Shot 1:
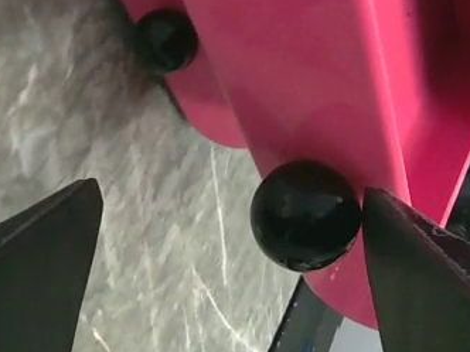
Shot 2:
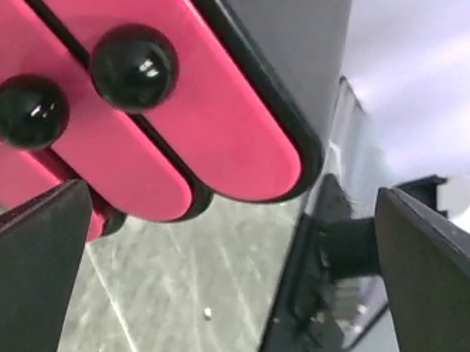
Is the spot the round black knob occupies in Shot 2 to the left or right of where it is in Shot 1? left
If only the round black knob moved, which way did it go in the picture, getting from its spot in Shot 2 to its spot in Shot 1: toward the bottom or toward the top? toward the bottom
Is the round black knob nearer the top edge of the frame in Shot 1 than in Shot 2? no
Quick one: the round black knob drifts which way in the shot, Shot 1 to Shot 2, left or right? left
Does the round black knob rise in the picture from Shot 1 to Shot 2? yes
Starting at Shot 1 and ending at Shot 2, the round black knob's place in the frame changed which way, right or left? left
